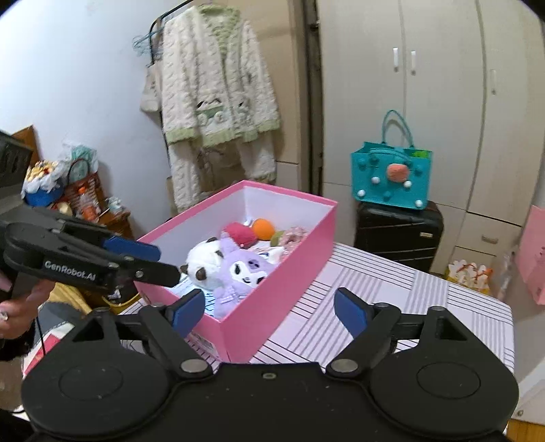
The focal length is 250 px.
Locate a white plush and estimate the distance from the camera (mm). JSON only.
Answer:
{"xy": [204, 258], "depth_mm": 354}

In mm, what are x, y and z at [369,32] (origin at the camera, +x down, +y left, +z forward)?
(-807, -400, 701)

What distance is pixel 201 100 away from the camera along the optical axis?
86.6cm

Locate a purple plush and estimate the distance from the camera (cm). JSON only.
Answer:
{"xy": [238, 269], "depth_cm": 31.7}

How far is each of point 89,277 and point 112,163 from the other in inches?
55.75

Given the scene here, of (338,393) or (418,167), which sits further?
(418,167)

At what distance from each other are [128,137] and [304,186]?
107.1cm

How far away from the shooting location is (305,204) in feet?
1.446

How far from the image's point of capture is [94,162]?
1040mm

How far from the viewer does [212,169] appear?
154.1 centimetres

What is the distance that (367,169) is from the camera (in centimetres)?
84.5

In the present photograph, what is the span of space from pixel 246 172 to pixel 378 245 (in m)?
0.777

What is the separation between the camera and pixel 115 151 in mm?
1209

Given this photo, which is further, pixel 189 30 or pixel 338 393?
pixel 189 30

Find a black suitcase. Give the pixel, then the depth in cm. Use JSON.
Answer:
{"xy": [399, 235], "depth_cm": 86.6}

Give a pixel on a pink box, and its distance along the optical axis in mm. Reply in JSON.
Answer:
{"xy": [302, 247], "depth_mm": 327}

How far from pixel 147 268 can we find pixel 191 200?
37.27 inches

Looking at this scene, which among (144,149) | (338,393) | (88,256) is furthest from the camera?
(144,149)

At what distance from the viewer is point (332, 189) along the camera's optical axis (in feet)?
3.785

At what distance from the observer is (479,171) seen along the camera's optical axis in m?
0.756

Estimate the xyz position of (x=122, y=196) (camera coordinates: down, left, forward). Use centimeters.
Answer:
(-23.5, 87.8, 133.2)
